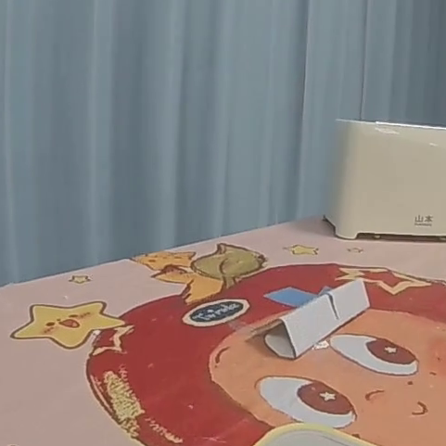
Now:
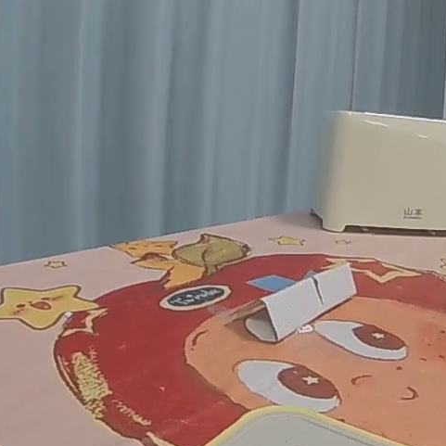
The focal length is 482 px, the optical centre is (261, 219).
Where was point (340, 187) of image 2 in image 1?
[352, 196]
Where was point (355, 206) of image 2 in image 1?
[367, 213]
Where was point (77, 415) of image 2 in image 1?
[114, 434]
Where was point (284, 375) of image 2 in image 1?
[303, 392]
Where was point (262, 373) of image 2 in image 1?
[283, 389]
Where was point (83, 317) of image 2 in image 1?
[111, 335]
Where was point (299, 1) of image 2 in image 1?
[308, 1]
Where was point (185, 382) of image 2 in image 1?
[212, 399]
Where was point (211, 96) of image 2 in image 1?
[223, 99]
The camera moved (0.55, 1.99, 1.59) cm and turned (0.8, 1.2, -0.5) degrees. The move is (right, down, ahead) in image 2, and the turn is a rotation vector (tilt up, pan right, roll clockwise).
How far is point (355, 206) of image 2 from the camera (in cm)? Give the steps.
Same point in image 1: (367, 213)
Lens distortion: small
Without the rotation = (367, 213) rotated by (-0.8, -1.2, 0.5) degrees = (356, 221)
Disparity in y = 221 - 206 = 15 px
Pixels from centre = 221 - 219 = 2 px
Depth = (focal length * move down - pixels from centre * move ahead) / disparity = (482 * 1.99 - 2 * 1.59) / 15 = (959.18 - 3.18) / 15 = 956 / 15 = 63.7 cm
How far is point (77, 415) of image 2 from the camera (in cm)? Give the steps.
Same point in image 1: (114, 434)
Lens distortion: too large to triangulate
Estimated depth ~ 20.3 cm
